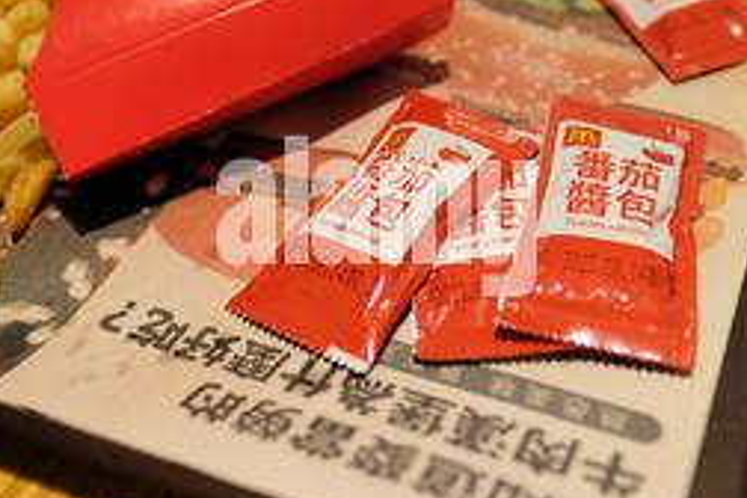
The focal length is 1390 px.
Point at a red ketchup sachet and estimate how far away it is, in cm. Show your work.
Pixel: (377, 232)
Edges: (289, 339), (481, 114)
Span in pixels = √((481 - 289)² + (339 - 114)²) = 296 px
True span ≈ 7.3 cm
Depth = focal length × true span / span in pixels = 1390 × 7.3 / 296 = 34.3 cm
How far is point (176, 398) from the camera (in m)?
0.320
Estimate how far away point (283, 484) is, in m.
0.299
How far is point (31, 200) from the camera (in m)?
0.363
